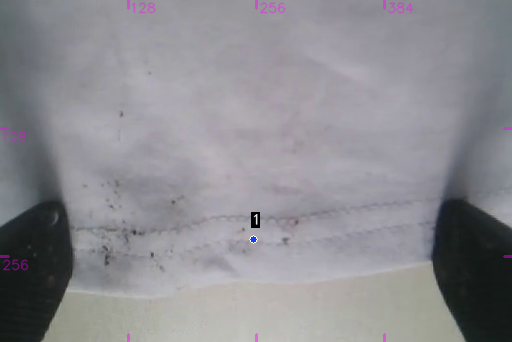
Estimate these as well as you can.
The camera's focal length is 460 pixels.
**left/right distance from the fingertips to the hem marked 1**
Left 1 mm

